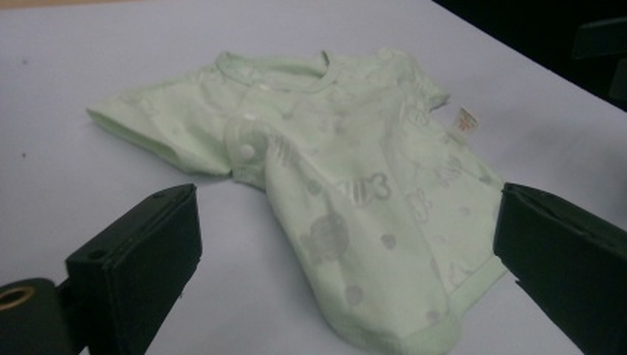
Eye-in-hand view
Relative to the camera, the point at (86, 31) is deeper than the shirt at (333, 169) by 64 mm.
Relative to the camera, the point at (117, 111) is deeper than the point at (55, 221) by 57 mm.
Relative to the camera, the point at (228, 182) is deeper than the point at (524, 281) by 120 mm.
